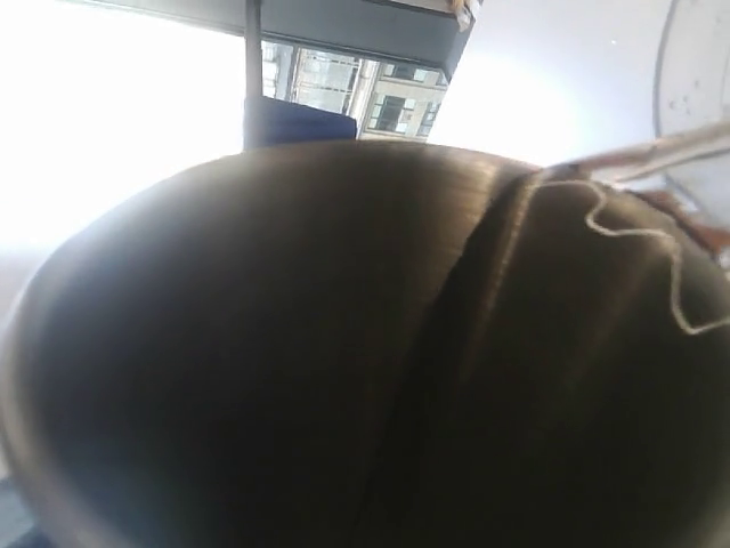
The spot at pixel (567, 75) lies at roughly 0.4 metres from the camera.
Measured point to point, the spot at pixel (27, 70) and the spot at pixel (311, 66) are 1.4 metres apart.
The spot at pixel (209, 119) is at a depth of 2.3 metres.
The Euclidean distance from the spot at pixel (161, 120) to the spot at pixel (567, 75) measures 2.1 metres.
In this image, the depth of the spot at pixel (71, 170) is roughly 2.2 metres.
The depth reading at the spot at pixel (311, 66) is 3.1 metres.
